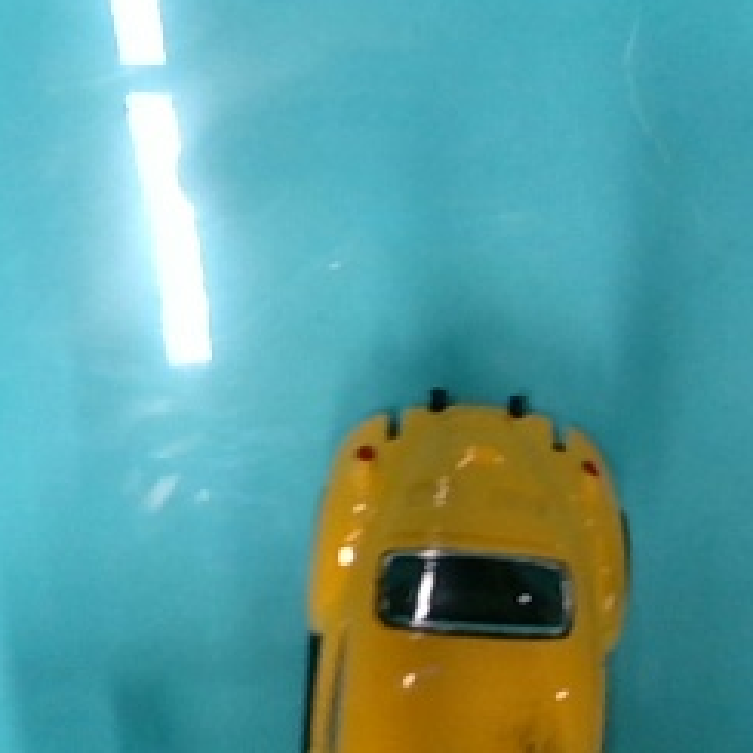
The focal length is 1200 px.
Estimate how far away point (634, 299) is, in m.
0.186
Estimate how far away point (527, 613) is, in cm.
14.7
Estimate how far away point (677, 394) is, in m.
0.188
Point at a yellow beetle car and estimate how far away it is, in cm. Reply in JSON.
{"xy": [471, 527], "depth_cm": 15.1}
